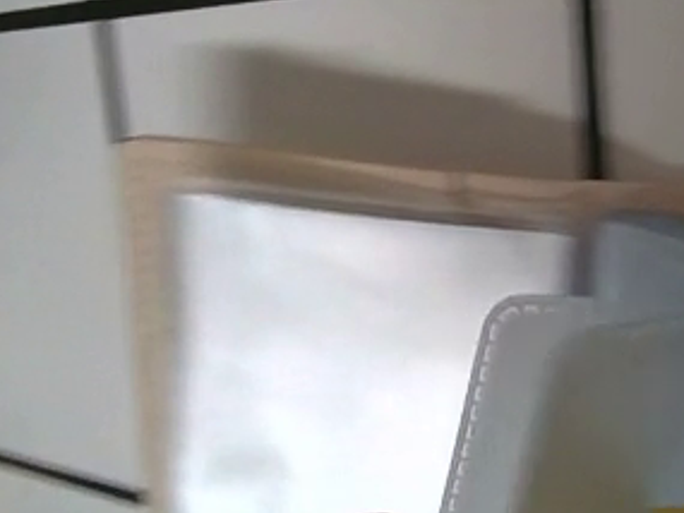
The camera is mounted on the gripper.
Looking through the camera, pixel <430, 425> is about 14.7 centimeters away.
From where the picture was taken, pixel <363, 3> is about 14.4 centimeters away.
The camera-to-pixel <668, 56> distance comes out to 11.4 centimeters.
